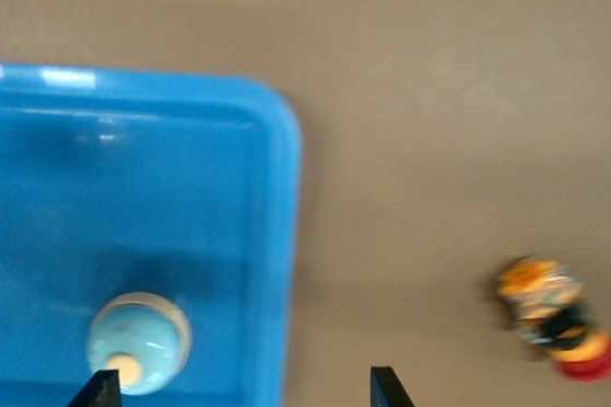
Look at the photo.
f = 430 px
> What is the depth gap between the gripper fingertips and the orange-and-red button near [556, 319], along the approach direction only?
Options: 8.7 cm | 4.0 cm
8.7 cm
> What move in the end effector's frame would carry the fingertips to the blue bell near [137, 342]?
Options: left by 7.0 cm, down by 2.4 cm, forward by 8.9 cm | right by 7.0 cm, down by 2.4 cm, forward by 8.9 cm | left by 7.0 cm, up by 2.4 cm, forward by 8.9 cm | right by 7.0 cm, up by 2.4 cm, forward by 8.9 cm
left by 7.0 cm, down by 2.4 cm, forward by 8.9 cm
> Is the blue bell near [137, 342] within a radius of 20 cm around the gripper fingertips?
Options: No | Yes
Yes
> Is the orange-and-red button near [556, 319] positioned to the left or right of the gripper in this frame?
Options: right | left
right
